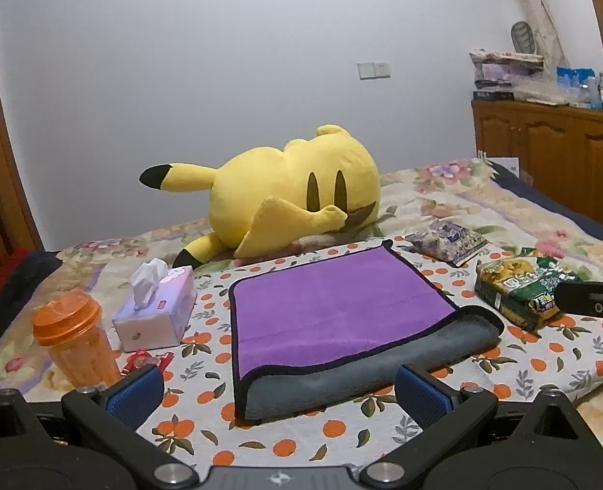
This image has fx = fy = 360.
Distance of the surface at (217, 165) relative to the surface at (482, 163) (cm)?

124

which of the surface at (539, 209) and the surface at (482, 163) does the camera see from farther away

surface at (482, 163)

Could you figure out which of the surface at (48, 67) and the surface at (413, 181) is farther away?

surface at (48, 67)

The surface at (37, 218) is how far from the surface at (307, 128) (cm)?

159

